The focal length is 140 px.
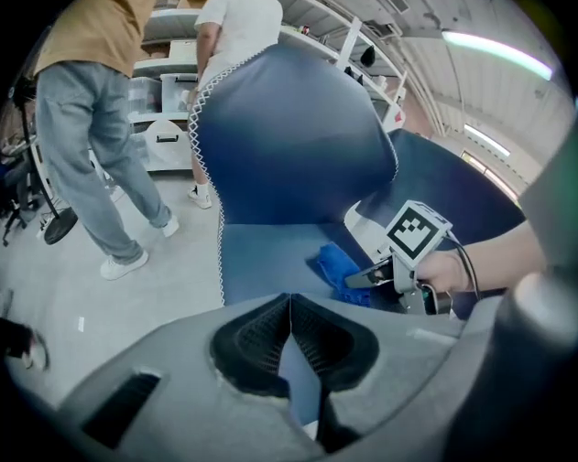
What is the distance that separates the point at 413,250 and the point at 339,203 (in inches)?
9.89

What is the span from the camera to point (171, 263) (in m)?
0.561

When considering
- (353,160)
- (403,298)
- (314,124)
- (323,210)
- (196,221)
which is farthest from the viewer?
(196,221)

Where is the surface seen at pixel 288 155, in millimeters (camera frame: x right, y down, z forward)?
(-2, -138, 229)

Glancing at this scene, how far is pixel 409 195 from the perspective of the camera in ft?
1.123

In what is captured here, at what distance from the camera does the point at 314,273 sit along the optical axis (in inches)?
10.85

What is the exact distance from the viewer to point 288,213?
0.330 metres

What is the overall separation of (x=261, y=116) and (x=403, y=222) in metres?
0.257

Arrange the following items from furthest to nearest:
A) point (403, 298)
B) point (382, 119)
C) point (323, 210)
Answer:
point (382, 119) → point (323, 210) → point (403, 298)

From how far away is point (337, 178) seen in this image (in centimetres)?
30.2

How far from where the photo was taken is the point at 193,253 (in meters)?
0.640

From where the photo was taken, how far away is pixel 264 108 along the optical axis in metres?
0.166

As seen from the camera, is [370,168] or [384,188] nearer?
[370,168]

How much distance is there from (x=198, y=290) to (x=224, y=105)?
0.677 meters

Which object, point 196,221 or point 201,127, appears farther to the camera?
point 196,221

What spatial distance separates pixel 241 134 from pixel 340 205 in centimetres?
30.4

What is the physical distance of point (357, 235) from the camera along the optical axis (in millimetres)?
599

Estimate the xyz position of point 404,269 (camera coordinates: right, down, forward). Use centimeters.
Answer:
(15.0, 5.1, 14.5)

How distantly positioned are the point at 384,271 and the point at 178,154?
1414 millimetres

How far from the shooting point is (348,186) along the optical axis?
1.066 feet

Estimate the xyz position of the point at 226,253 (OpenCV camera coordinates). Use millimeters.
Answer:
(-120, 45, 251)

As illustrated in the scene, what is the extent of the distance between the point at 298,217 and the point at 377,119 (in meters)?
0.344

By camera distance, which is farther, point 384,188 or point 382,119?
point 382,119
